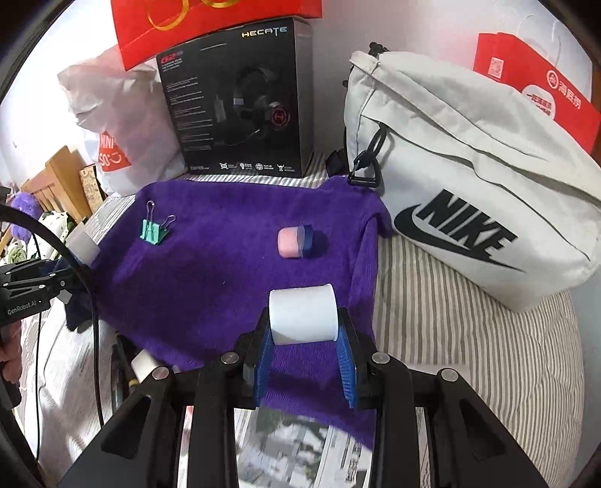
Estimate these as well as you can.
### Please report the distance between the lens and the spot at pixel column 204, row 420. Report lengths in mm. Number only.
45

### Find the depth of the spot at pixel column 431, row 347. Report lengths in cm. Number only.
17.0

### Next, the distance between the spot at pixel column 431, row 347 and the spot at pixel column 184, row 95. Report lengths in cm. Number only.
42.6

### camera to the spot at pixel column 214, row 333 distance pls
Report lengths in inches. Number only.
7.2

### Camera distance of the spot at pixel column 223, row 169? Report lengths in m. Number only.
0.341

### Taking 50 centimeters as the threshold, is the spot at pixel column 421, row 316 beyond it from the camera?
no

